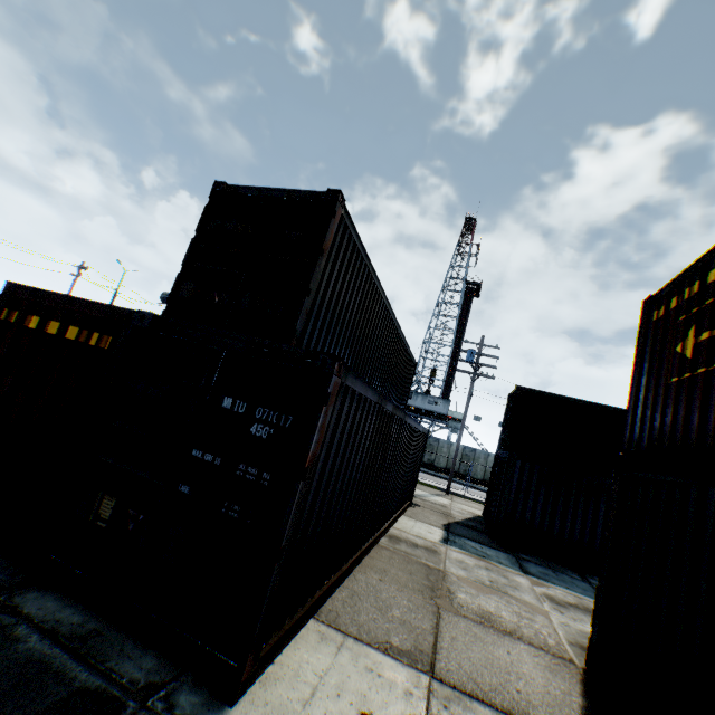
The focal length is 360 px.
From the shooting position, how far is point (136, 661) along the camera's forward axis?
306 cm

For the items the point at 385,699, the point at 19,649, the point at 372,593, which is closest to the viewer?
the point at 19,649

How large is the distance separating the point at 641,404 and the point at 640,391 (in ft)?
0.87

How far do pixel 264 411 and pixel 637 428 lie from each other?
232 inches

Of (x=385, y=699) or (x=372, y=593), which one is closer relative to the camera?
(x=385, y=699)

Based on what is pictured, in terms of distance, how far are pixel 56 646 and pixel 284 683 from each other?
196 cm

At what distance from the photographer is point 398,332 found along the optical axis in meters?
12.3

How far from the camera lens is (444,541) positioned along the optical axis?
1006cm

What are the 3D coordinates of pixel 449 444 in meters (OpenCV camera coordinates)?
(9.54, 8.96, 37.00)

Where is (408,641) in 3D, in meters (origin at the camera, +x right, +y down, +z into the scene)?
(0.65, 3.62, 4.55)

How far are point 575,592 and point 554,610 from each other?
230 cm

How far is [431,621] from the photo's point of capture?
5254 mm

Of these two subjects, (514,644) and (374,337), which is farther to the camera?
(374,337)

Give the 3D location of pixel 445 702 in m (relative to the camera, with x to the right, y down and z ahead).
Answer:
(0.90, 3.53, 3.66)

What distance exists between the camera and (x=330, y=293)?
649 cm

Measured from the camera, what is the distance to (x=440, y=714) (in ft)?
11.4

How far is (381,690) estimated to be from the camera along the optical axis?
355cm

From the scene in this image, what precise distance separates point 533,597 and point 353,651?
5485 mm

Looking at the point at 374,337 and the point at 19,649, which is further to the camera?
the point at 374,337

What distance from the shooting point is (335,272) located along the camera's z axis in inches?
257

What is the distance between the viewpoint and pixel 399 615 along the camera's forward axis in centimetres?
517

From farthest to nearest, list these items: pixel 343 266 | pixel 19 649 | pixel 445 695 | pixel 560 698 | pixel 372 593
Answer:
pixel 343 266
pixel 372 593
pixel 560 698
pixel 445 695
pixel 19 649

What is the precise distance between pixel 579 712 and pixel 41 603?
5.88 metres
